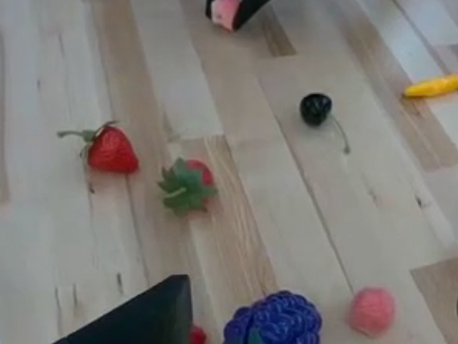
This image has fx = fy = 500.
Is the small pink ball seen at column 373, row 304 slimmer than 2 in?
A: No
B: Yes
B

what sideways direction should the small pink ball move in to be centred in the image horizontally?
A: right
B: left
B

